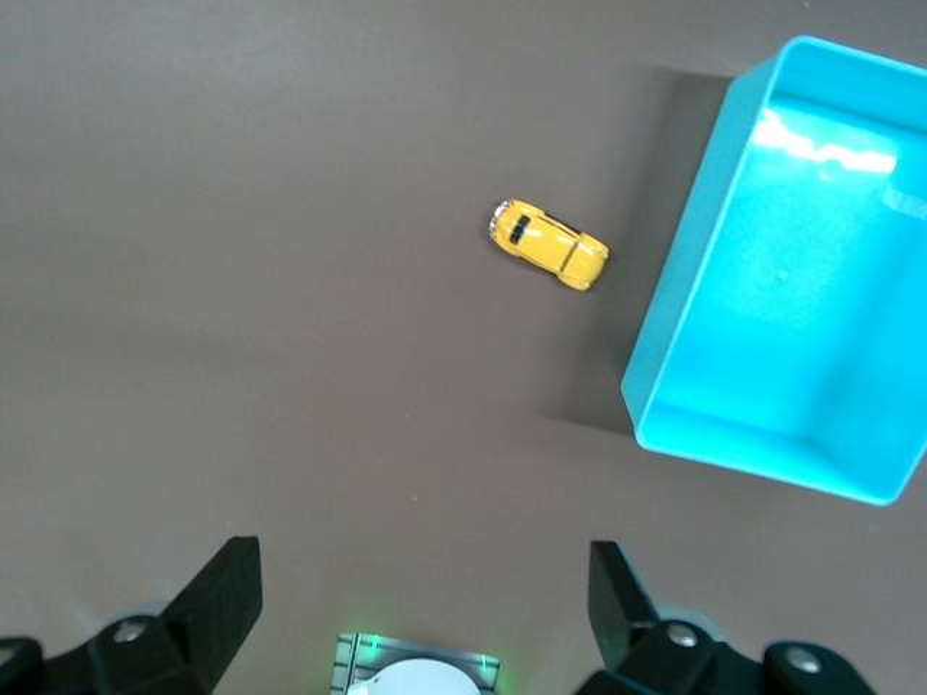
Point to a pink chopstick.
Not in the image
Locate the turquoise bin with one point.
column 671, row 298
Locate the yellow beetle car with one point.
column 549, row 243
